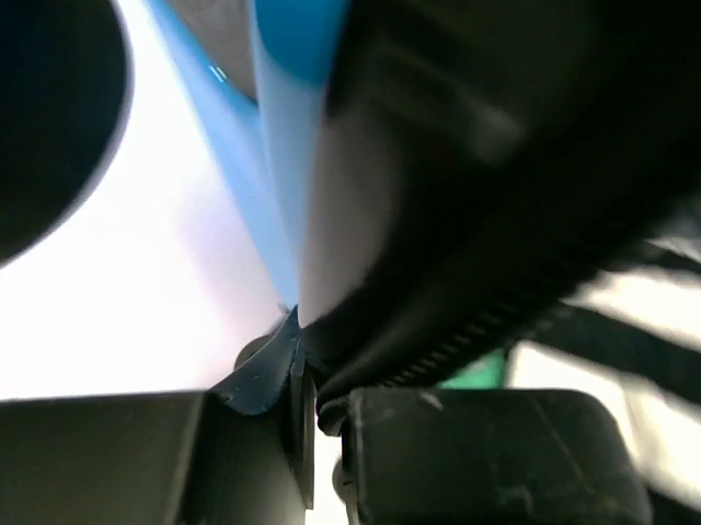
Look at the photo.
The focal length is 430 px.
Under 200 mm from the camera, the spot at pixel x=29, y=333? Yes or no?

no

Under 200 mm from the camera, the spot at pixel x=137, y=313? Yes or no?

no

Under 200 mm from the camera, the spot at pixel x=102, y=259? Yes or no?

no

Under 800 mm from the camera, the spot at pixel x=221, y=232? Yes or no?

yes

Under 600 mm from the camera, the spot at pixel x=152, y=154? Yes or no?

yes

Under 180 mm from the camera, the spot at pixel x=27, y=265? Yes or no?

no

